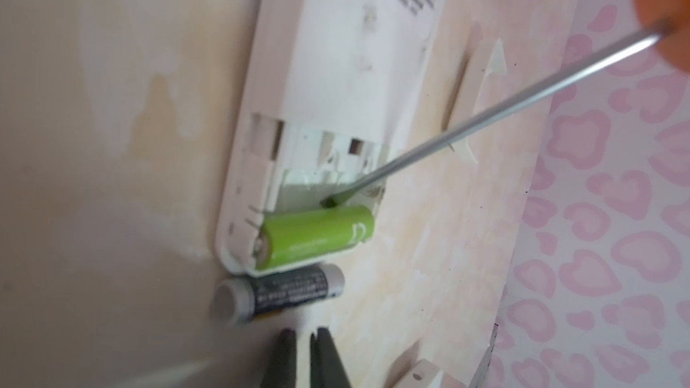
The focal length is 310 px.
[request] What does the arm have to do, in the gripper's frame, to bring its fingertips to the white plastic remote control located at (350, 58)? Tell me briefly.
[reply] 1.1 centimetres right, 7.7 centimetres up and 0.8 centimetres forward to get there.
